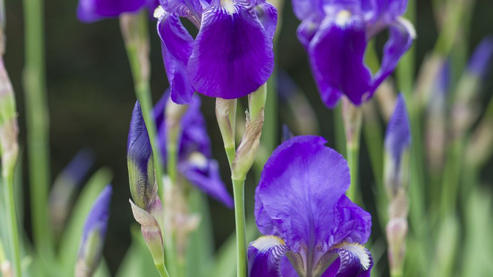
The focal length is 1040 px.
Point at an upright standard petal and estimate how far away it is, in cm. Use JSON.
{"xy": [302, 194], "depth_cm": 58.5}
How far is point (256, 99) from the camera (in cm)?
57.1
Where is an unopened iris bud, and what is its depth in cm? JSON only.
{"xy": [88, 258], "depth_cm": 69.5}
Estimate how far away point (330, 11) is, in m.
0.719
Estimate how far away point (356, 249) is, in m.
0.597
